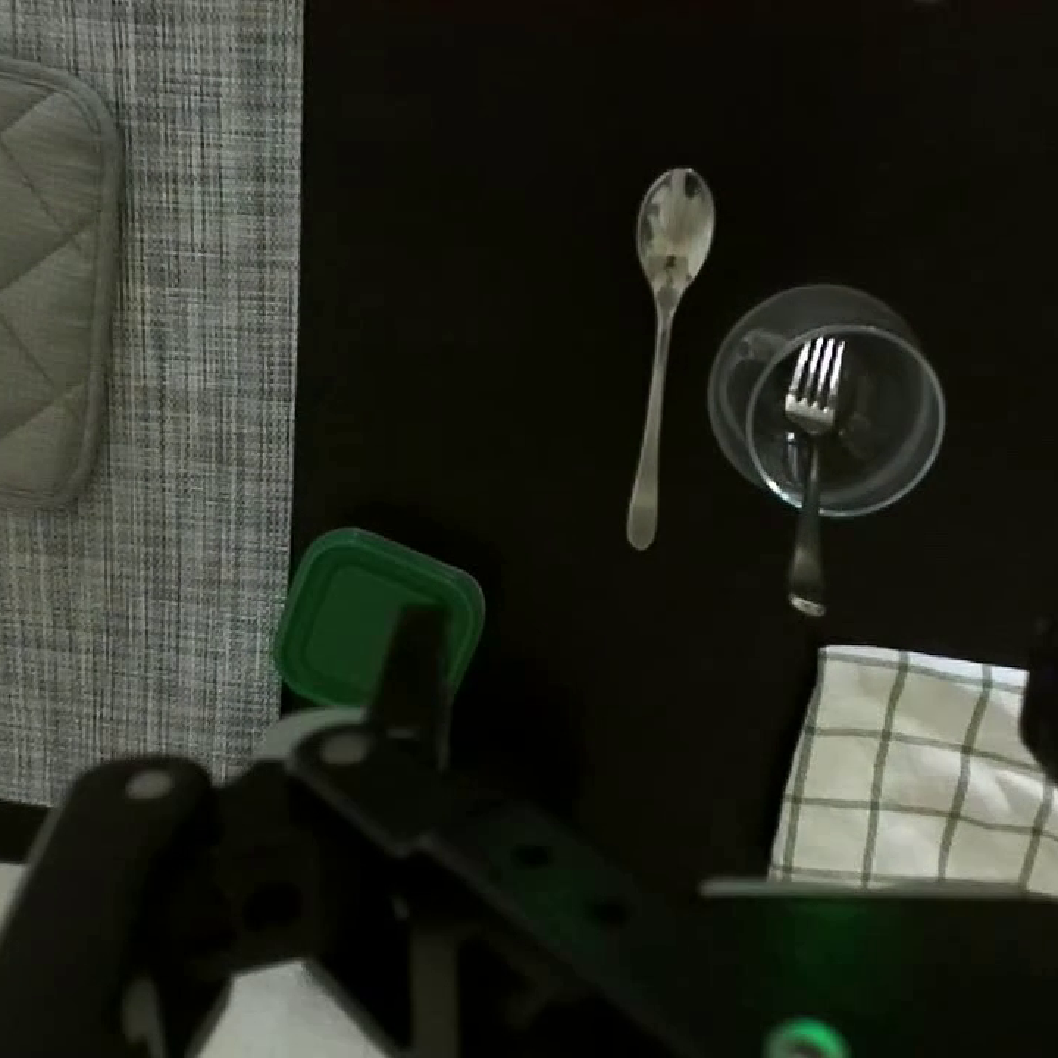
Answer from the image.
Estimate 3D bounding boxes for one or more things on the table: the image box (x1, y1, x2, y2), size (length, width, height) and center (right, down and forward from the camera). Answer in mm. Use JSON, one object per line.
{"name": "clear glass cup", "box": [708, 285, 945, 519], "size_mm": [94, 92, 48], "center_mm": [127, -56, 471]}

